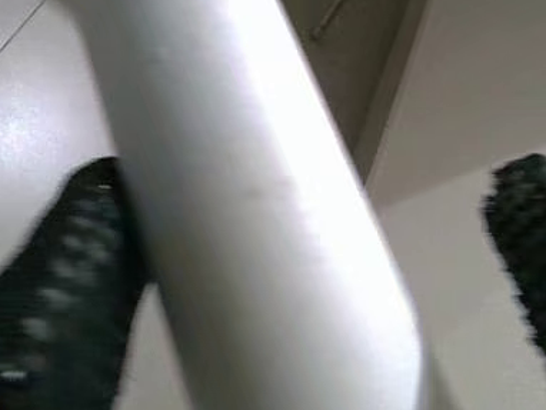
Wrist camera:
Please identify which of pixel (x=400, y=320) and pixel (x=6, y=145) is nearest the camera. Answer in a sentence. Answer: Comparing pixel (x=400, y=320) with pixel (x=6, y=145), the nearer to the camera is pixel (x=400, y=320).
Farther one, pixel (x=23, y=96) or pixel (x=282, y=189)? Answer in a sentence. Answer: Comparing how far pixel (x=23, y=96) and pixel (x=282, y=189) are from the camera, the farther is pixel (x=23, y=96).
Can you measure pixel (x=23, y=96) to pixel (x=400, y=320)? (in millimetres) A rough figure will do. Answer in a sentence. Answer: The distance from pixel (x=23, y=96) to pixel (x=400, y=320) is 832 mm.
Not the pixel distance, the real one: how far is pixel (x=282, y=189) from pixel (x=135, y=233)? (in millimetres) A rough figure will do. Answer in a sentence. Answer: The segment joining pixel (x=282, y=189) and pixel (x=135, y=233) has a length of 22 mm.
